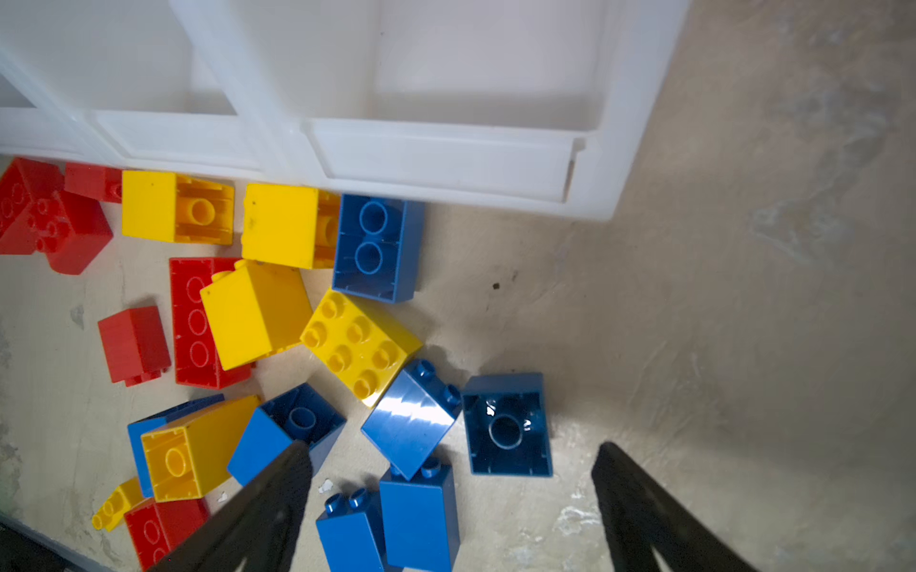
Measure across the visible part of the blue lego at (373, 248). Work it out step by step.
True size ≈ 3.7 cm
Edges: (336, 245), (418, 253)
Size in the image = √((418 − 336)² + (253 − 245)²) = 82 px
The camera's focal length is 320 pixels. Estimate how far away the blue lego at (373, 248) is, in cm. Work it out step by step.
Depth = focal length × true size ÷ size in the image = 320 × 3.7 ÷ 82 = 14.4 cm
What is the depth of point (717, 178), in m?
0.121
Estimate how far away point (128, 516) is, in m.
0.196
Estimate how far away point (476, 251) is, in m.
0.149
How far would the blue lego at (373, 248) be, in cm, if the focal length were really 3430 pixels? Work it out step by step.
Depth = focal length × true size ÷ size in the image = 3430 × 3.7 ÷ 82 = 154.8 cm
